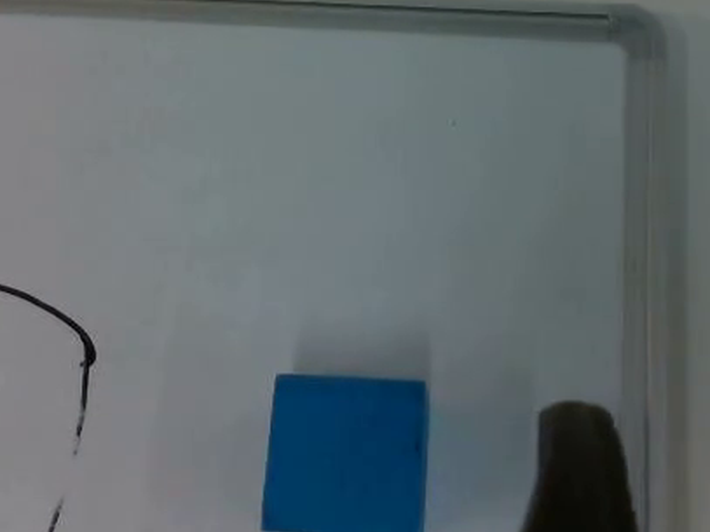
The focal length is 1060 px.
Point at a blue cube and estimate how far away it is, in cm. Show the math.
Position in the image: (348, 436)
Edges: (269, 452), (425, 460)
Size in the image = √((425 - 269)² + (460 - 452)²) = 156 px
Physical size ≈ 5.0 cm
Depth = focal length · physical size / size in the image = 1060 · 5.0 / 156 = 34.0 cm
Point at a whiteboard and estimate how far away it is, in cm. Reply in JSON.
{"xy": [250, 204], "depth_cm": 42.4}
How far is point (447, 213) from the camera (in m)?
0.420
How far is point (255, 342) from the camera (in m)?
0.406
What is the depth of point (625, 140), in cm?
42.9
